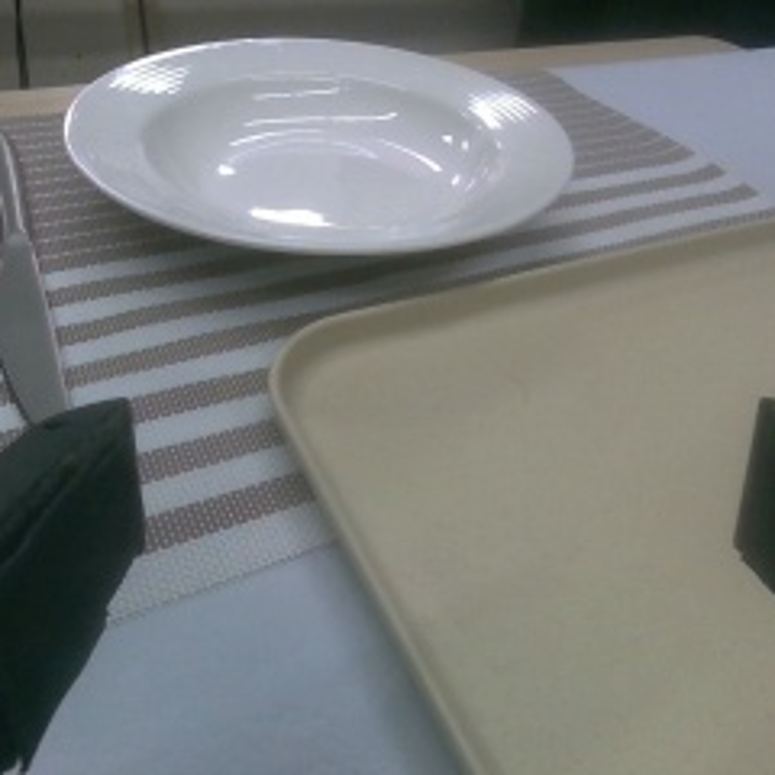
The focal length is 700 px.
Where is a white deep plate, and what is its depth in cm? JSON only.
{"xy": [321, 137], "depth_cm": 34.9}
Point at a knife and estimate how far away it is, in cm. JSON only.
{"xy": [20, 305], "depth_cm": 24.0}
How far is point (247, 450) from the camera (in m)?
0.20
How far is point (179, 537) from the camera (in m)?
0.18
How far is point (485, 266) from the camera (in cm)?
28.6
